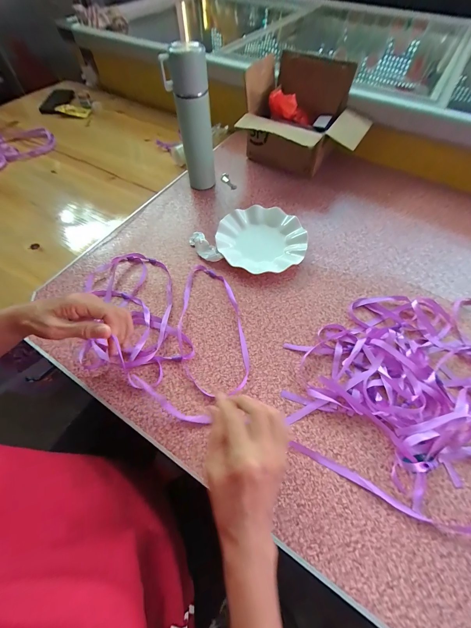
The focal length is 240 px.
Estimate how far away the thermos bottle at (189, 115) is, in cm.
50.0
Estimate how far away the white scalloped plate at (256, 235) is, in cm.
50.2
